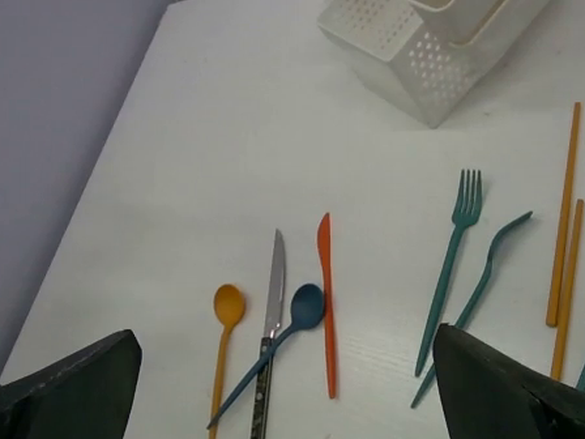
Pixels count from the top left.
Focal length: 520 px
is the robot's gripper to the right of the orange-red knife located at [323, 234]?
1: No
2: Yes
1
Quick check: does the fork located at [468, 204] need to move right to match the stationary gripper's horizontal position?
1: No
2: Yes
1
